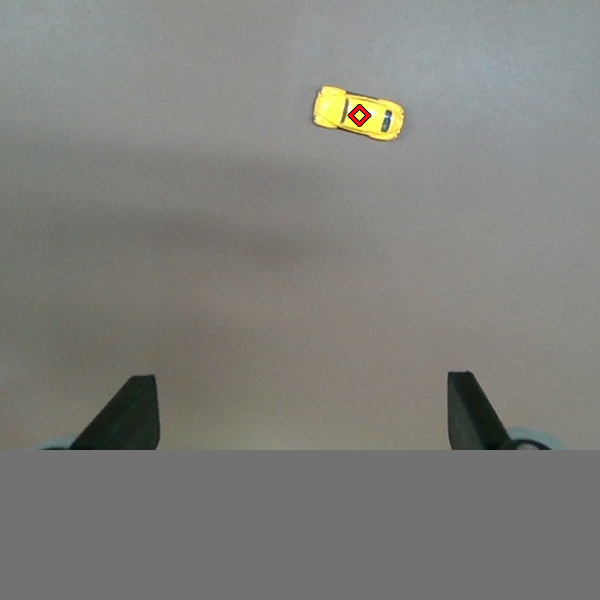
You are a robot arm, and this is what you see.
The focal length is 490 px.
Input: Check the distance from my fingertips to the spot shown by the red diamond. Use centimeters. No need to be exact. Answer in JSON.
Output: {"value_cm": 42}
